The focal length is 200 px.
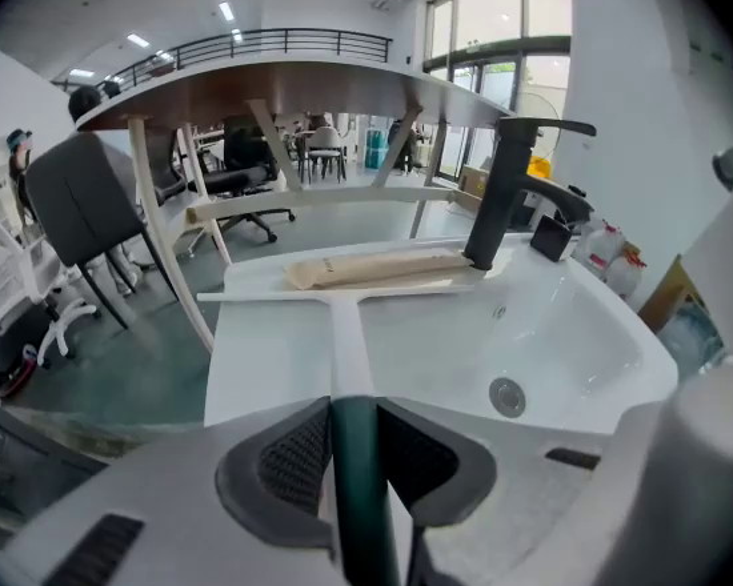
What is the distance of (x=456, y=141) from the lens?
3.237 m

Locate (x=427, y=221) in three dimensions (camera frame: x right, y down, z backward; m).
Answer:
(0.569, -0.665, -1.801)

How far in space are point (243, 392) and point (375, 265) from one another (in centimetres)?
15.3

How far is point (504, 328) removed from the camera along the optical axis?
229 mm

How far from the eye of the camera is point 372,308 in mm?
172

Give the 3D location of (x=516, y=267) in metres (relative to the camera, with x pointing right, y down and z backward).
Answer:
(0.220, -0.039, -0.261)

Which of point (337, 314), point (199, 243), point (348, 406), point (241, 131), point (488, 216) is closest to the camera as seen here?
point (348, 406)

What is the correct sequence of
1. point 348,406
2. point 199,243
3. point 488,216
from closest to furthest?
point 348,406
point 488,216
point 199,243

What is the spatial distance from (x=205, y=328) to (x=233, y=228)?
4.014 ft

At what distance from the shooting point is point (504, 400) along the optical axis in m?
0.214

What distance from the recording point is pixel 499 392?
0.723 feet

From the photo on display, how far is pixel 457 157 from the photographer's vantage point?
3.338 metres

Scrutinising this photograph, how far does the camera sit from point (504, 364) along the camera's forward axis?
23.1 cm

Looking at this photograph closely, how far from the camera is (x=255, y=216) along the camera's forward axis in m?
1.208

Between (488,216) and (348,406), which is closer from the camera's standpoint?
(348,406)

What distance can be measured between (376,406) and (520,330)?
0.244 meters

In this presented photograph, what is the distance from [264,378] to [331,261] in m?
0.119

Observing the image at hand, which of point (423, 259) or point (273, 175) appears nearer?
point (423, 259)

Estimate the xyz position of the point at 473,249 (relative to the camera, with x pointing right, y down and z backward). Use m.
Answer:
(0.133, -0.054, -0.234)

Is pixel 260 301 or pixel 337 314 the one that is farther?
pixel 260 301

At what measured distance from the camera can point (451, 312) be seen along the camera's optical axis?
0.199 meters

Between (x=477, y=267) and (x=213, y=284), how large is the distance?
1.098 m

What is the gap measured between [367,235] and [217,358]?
4.353 feet
